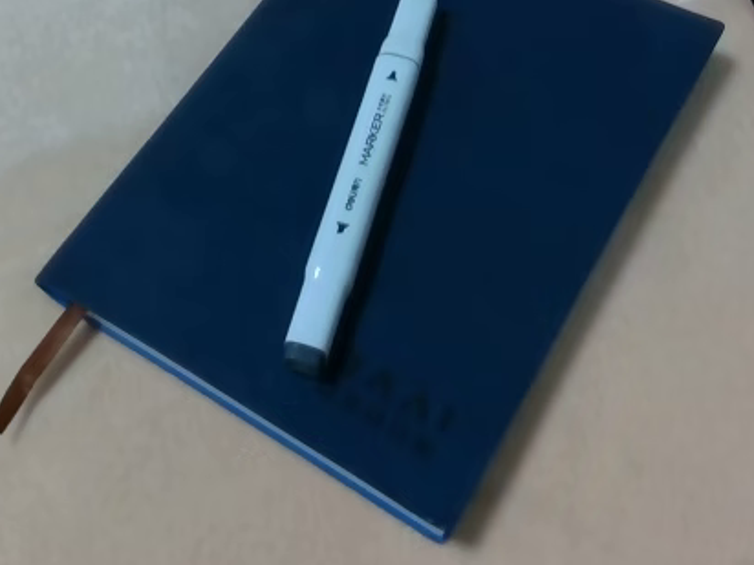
the notebook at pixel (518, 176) left-right relation to gripper:
right
the notebook offset from fingertips along pointing direction (centimeters):
23.9
